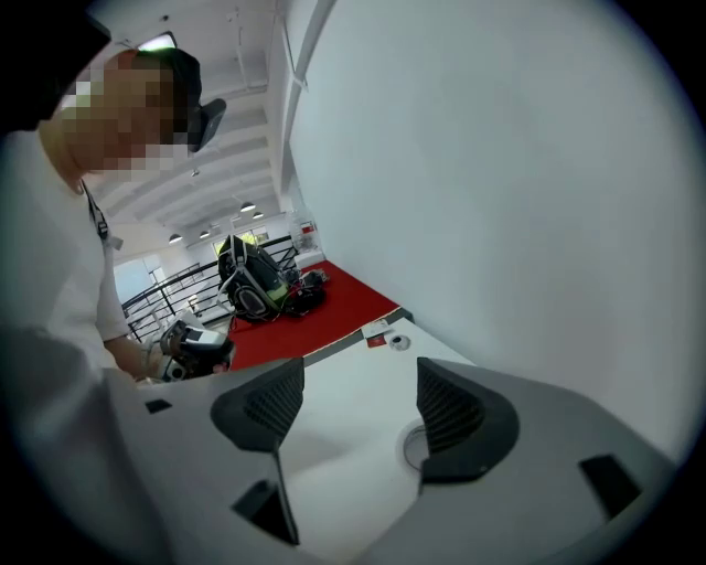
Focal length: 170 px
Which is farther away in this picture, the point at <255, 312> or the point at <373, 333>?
the point at <255, 312>
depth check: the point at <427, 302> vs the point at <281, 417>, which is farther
the point at <427, 302>
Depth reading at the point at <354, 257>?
0.829 m
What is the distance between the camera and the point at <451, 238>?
0.304 m
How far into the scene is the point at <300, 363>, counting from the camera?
0.089 m
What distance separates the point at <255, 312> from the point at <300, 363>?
0.722 m
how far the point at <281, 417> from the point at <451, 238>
0.366 m
